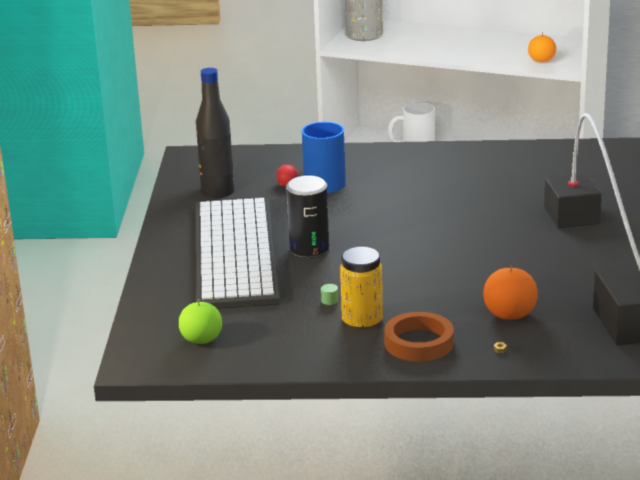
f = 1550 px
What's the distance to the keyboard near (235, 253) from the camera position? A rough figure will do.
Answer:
2.5 m
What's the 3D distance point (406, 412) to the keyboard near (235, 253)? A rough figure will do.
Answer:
0.9 m
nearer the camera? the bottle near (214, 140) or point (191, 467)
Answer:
the bottle near (214, 140)
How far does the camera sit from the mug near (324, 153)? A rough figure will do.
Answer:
2.7 m
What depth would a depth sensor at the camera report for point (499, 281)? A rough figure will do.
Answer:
2.3 m
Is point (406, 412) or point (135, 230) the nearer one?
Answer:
point (406, 412)
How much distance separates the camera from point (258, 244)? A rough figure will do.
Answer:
2.6 m
